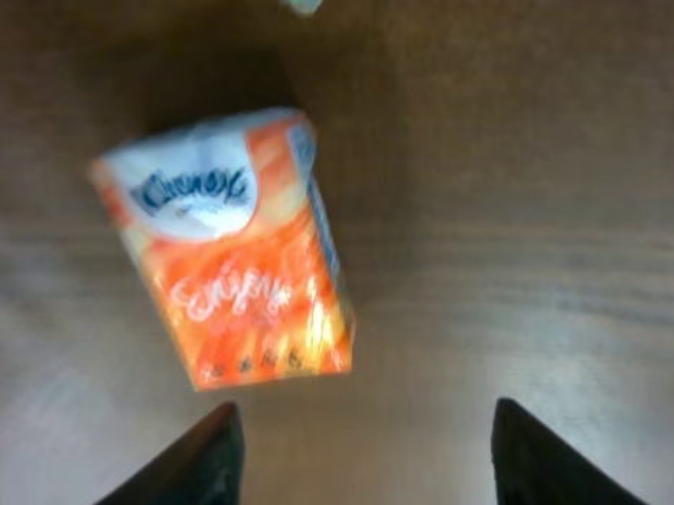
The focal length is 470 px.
1. Find how much the orange packet at <207, 188> is above or below the end effector axis, per the wrist camera. A rough figure will do. Write numbers in words.
up thirty-eight millimetres
2. How far forward along the tool axis does the orange packet at <207, 188> sit relative to the gripper's fingertips? A rough figure will do. Write numbers in words.
thirty-seven millimetres
3. sideways move needed to align with the orange packet at <207, 188>? A rough figure will do. Write numbers in words.
left thirty-eight millimetres
